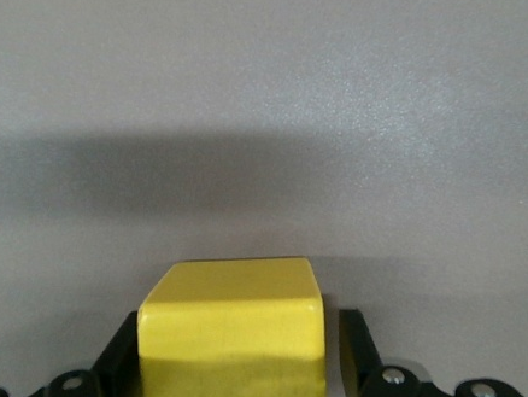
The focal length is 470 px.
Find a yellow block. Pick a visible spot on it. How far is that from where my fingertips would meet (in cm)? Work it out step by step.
Where the fingertips would meet: at (245, 330), depth ≈ 16.4 cm
Yellow block: at (229, 330), depth ≈ 12.3 cm
Forward = object depth - fingertip depth = 12.3 - 16.4 = -4.1 cm
Right of the fingertips ≈ -0.2 cm
Down from the fingertips ≈ -1.5 cm
Straight-line distance = sqrt(forward^2 + right^2 + down^2) = sqrt((-4.1)^2 + (-0.2)^2 + (-1.5)^2) = 4.4 cm
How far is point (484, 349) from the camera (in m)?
0.169
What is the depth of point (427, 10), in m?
0.166
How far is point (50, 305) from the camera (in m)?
0.167
